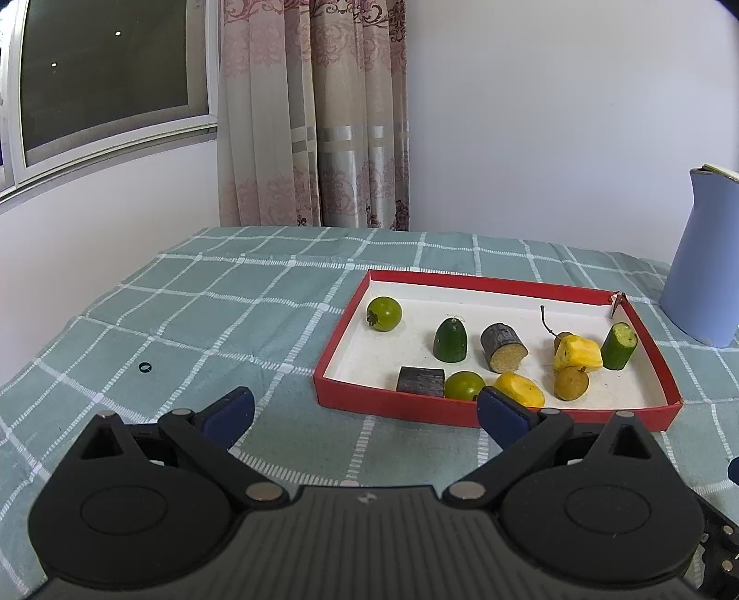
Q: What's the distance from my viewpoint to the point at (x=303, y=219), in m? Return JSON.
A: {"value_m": 0.907}
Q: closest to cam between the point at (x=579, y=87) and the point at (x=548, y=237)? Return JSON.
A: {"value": "point at (x=579, y=87)"}
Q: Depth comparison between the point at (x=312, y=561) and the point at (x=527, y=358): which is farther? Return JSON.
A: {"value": "point at (x=527, y=358)"}
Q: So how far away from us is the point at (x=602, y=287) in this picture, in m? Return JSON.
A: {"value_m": 0.427}
